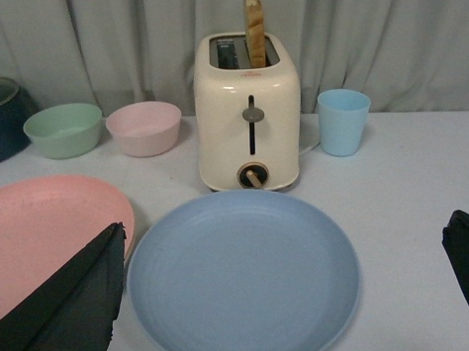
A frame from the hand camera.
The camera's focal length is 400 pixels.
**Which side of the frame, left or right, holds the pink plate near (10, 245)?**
left

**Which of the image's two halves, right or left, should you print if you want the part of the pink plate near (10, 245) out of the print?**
right

